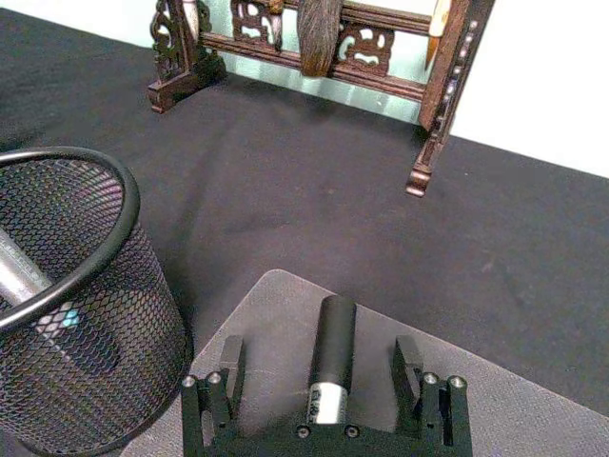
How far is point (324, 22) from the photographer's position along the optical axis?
0.822 ft

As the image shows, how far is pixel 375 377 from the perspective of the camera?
18.0 cm

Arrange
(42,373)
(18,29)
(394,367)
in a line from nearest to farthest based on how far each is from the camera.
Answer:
(42,373) < (394,367) < (18,29)

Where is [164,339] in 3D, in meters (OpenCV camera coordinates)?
(-0.058, 0.046, 0.156)

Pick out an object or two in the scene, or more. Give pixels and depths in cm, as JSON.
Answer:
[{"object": "marker", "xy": [335, 328], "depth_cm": 17.8}]

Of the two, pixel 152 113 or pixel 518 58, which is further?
pixel 152 113

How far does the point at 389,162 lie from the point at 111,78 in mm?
314

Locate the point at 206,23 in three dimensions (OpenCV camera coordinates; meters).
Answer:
(-0.092, -0.199, 0.361)

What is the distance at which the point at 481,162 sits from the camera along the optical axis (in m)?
0.308

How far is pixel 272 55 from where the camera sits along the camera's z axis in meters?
0.312

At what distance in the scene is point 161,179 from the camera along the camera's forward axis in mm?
285

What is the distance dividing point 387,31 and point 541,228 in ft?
0.569

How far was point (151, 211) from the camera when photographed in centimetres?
26.0

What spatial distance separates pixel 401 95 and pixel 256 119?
135 mm

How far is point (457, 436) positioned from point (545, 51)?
276mm

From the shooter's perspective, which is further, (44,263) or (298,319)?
(298,319)

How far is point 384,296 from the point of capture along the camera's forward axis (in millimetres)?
214

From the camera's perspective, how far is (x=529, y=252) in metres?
0.239
